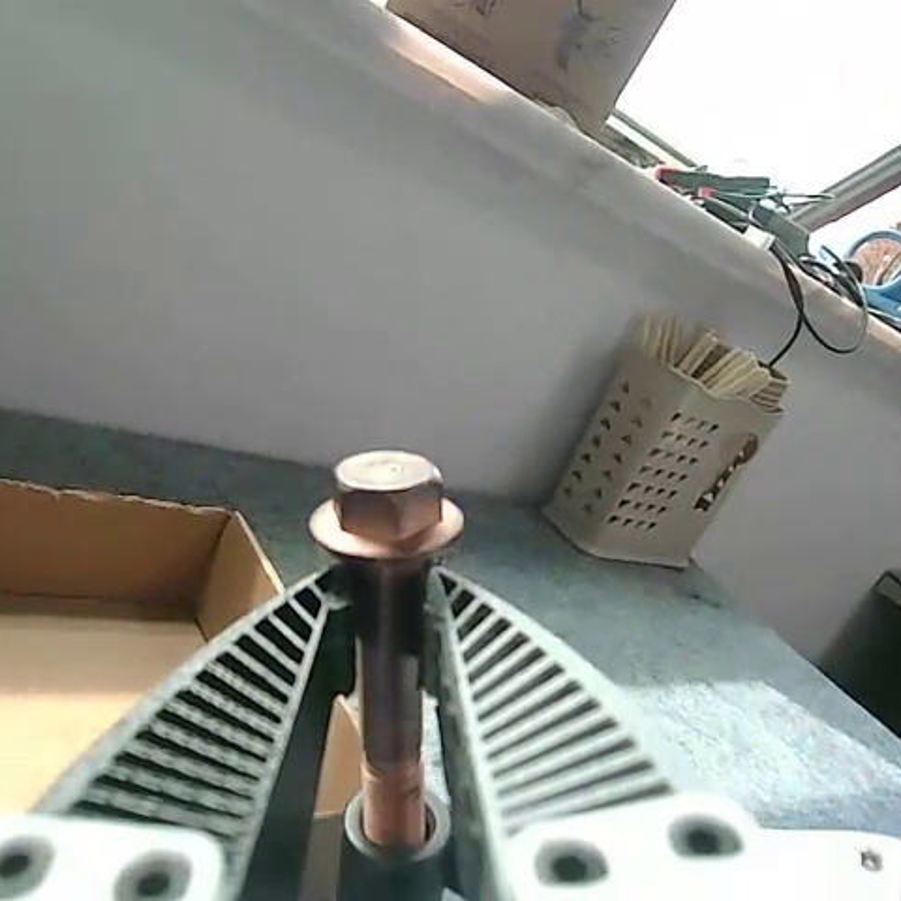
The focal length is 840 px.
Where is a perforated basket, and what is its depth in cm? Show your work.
Position in the image: (667, 449)
Edge pixels: (584, 432), (722, 501)
Span in the image = sqrt((722 - 584)^2 + (501 - 432)^2) = 154 px
Physical span: about 12.0 cm
Distance from the camera = focal length * physical span / span in the image = 840 * 12.0 / 154 = 65.5 cm
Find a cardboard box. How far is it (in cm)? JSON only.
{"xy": [45, 605], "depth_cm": 33.8}
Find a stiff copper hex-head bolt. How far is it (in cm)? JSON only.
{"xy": [387, 520], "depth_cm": 11.8}
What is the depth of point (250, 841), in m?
0.081
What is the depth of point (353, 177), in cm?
47.1
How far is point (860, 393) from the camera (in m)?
0.739
